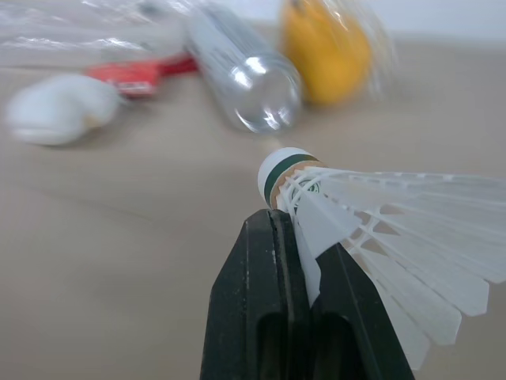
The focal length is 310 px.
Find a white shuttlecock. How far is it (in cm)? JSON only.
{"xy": [51, 112], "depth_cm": 20.6}
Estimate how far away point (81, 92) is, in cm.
22.1
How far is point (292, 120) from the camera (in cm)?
23.6
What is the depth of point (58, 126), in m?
0.211
